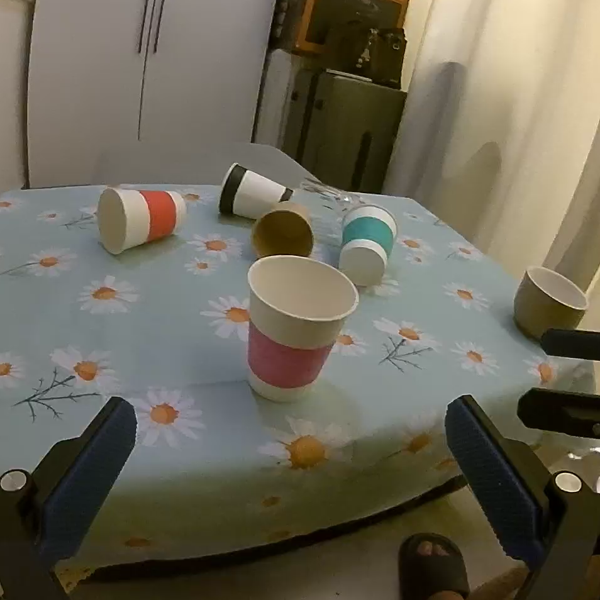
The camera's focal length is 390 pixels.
To crop this photo so the pink-banded paper cup near (295, 328) stays in but the red-banded cup near (141, 218) is cut off, which side should I trim from, right or left?
left

In a swap of the teal-banded cup near (367, 243) and the olive cup near (548, 303), is the teal-banded cup near (367, 243)'s trip across the image toward the left or right?
right

If you rotated the image a half turn, which side of the black-and-white cup near (251, 191) would the teal-banded cup near (367, 243) be on, left or right?
left

Judging sizes from this photo as if everything were the same distance away, would you overestimate or underestimate the size of the pink-banded paper cup near (295, 328) relative to the brown cup near (283, 232)?
overestimate

To keep a tool well away from the red-banded cup near (141, 218), on which side of the brown cup near (283, 232) should it wait, right or left in the image?
right

Which direction, right or left as seen in the image, should the brown cup near (283, 232) be nudged to get it closer to the olive cup near (548, 303)?
right

